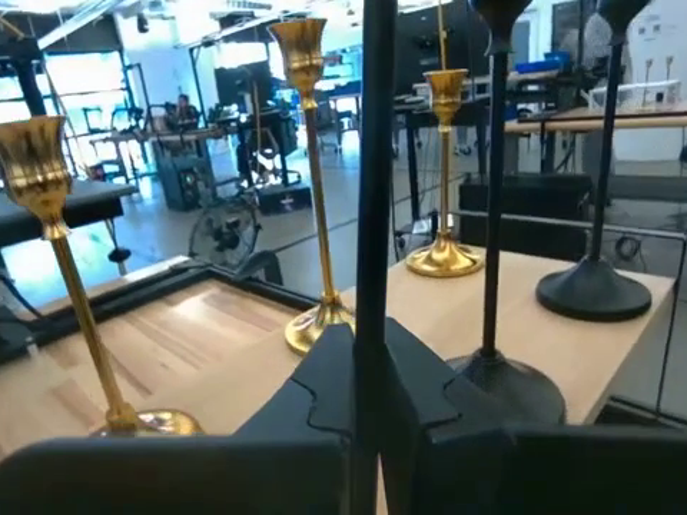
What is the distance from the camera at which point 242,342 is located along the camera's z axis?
614 millimetres

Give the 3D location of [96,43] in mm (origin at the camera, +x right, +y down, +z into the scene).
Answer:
(-2620, -2269, 4743)

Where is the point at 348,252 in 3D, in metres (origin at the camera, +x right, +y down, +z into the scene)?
(0.029, -0.035, 3.375)

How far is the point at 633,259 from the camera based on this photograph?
2702 mm

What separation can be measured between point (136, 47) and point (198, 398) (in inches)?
221.40

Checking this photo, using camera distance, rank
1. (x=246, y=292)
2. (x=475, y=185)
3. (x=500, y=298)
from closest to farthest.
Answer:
(x=500, y=298), (x=246, y=292), (x=475, y=185)

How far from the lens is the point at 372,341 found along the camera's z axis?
89 mm

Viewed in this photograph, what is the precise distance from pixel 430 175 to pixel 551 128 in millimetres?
1705

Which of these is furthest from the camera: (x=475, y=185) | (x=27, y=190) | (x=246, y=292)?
(x=475, y=185)

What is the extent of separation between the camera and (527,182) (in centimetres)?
245.3

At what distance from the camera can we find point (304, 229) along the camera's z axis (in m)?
4.044

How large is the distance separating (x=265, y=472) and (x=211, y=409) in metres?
0.235

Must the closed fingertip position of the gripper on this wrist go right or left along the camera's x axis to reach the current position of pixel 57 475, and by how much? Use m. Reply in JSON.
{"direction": "left", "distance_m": 0.025}

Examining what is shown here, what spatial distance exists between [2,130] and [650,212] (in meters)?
3.351

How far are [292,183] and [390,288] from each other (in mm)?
4632

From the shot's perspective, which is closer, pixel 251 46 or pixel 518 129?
pixel 518 129

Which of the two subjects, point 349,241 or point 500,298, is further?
point 349,241

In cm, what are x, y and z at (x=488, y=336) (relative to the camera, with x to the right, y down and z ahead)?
(6.7, 3.7, 21.9)

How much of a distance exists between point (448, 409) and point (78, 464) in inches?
1.89

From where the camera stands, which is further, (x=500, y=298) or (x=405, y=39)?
(x=405, y=39)

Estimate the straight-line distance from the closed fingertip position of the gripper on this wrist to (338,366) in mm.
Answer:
31

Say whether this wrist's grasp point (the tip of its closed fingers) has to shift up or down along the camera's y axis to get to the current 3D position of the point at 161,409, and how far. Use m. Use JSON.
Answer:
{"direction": "down", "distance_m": 0.066}

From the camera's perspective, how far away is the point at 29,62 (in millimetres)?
1204

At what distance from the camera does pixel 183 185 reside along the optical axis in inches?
195.50

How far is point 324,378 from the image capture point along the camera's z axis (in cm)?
7.4

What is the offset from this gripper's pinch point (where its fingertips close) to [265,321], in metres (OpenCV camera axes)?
(-0.117, 0.073, 0.558)

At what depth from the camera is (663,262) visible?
262.5 cm
